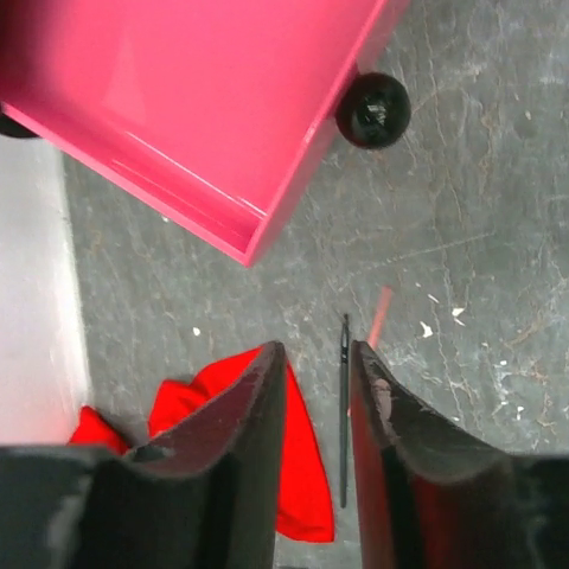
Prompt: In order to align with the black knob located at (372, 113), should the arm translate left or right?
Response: My answer: right.

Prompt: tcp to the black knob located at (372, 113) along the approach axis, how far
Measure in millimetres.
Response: 98 mm or so.

